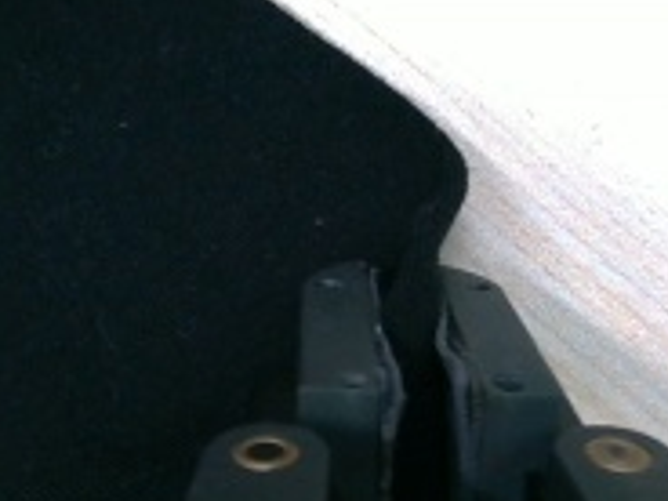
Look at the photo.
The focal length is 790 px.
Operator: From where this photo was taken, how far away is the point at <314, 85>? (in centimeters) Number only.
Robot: 10.7
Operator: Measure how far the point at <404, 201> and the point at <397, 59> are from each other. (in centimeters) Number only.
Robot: 2.9
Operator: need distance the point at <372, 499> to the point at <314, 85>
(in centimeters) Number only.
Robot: 6.0
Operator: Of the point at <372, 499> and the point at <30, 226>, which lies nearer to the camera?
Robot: point at <372, 499>
